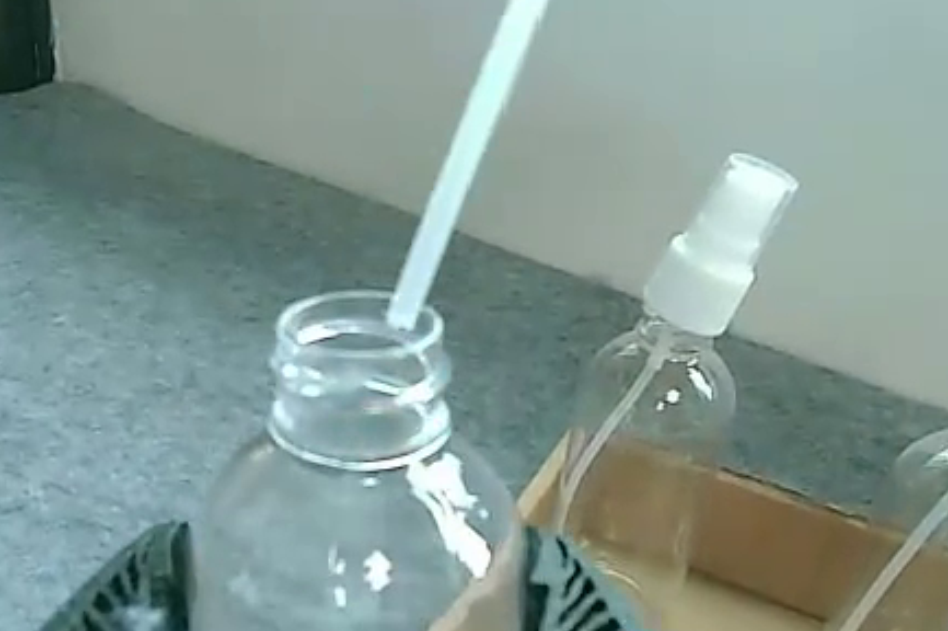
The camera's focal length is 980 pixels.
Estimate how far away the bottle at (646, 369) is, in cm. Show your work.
Physical span ≈ 3.8 cm
Endpoints: (597, 355), (735, 396)
Span in the image = √((735 − 597)² + (396 − 355)²) = 144 px
Depth = focal length × physical span / span in the image = 980 × 3.8 / 144 = 25.9 cm
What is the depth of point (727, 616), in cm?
30.9
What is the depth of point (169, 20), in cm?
63.8
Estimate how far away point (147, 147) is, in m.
0.631
